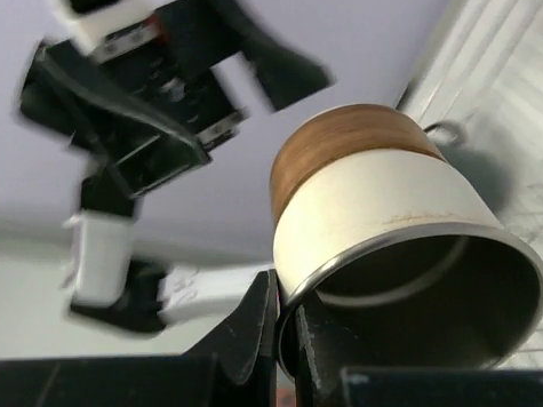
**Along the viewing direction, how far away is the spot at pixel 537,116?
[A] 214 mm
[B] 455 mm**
B

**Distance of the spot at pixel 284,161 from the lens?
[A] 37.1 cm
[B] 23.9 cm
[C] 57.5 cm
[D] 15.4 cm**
D

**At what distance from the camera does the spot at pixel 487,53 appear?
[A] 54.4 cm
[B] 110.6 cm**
A

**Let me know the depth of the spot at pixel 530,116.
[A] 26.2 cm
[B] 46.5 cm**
B

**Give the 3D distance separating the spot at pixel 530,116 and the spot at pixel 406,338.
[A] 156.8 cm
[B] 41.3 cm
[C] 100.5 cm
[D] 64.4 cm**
B

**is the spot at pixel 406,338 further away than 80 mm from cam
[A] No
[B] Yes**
B

